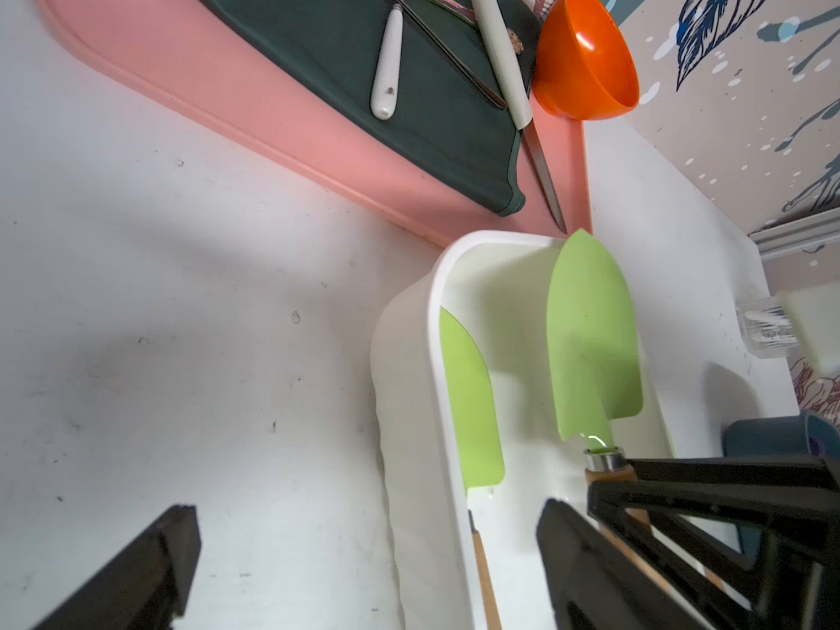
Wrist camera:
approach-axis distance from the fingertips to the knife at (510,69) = 292mm
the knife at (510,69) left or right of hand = Right
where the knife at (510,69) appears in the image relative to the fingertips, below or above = Above
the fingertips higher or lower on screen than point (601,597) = Higher
